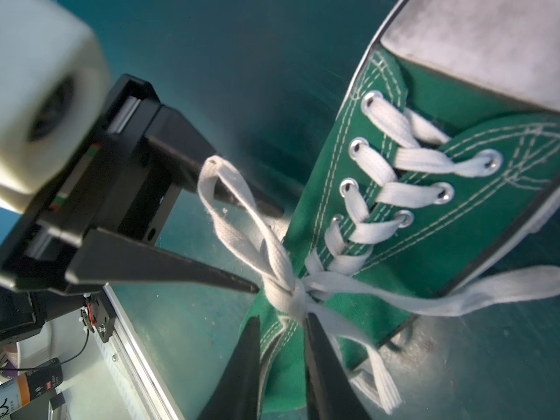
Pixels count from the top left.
i need the depth for the knot at (294, 296)
Answer in millimeters.
Answer:
103
nearer the camera? point (289, 385) or point (289, 296)
Answer:
point (289, 296)
Relative to the camera, is point (152, 327) farther off than point (398, 32)?
Answer:
Yes.
Determine whether point (473, 57) or point (306, 178) is closer to the camera.
Answer:
point (473, 57)
How long would a straight line from the knot at (294, 296) to point (362, 334) be? Answer in millimeters.
Answer:
42
What's the distance from my viewpoint to point (362, 334)? Answer in millimeters.
Answer:
117
